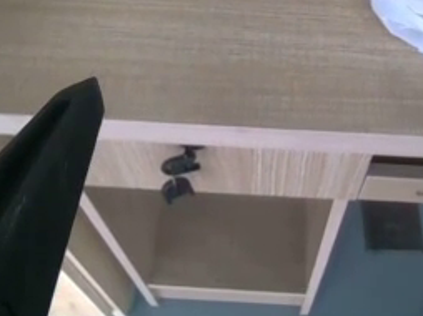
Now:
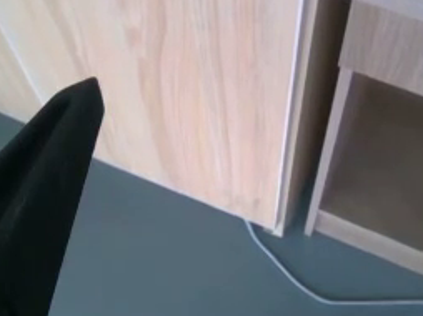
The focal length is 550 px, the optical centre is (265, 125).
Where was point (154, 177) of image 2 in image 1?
out of view
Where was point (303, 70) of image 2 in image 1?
hidden
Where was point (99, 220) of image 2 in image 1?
out of view
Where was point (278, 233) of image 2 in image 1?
out of view
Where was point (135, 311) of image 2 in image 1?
out of view
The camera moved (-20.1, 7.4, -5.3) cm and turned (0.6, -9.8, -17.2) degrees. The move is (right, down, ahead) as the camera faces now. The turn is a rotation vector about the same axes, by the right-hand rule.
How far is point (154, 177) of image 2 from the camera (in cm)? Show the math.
In image 1: out of view, so can't triangulate
Depth ≈ 99.7 cm
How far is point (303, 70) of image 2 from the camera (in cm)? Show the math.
In image 1: hidden, so can't triangulate
Depth ≈ 59.6 cm
